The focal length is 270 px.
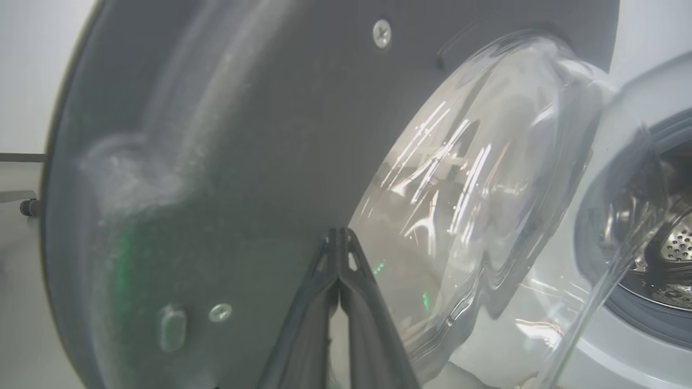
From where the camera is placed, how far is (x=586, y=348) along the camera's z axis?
393 mm
